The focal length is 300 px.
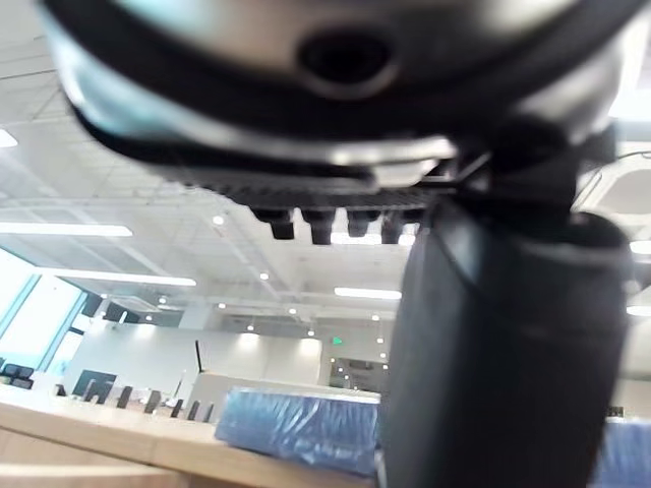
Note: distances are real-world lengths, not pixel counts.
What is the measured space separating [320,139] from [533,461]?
0.207 feet

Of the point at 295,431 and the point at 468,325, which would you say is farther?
the point at 295,431

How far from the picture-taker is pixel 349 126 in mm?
48

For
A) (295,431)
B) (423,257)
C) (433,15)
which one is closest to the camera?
(433,15)

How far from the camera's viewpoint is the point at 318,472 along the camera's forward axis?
0.142m

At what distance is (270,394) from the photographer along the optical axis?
181mm

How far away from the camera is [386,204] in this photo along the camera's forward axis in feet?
0.223

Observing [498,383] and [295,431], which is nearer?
[498,383]

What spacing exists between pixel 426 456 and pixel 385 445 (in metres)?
0.020

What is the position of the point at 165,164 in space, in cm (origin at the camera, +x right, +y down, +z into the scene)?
(-3.1, -1.7, 5.3)

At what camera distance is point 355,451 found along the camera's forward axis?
0.451 feet

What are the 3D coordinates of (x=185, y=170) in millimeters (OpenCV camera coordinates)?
(-27, -17, 54)

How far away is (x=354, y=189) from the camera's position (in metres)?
0.061

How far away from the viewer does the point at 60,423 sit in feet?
0.581

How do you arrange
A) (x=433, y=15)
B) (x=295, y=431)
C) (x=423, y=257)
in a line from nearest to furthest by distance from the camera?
(x=433, y=15), (x=423, y=257), (x=295, y=431)

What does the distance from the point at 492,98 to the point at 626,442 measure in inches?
8.26

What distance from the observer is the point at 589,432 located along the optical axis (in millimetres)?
47

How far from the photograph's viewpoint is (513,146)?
0.048m

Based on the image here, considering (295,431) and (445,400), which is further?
(295,431)

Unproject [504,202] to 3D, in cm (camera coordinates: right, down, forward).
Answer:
(2.9, -1.0, 5.2)

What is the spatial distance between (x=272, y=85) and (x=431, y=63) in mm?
23

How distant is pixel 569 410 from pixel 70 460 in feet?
0.781
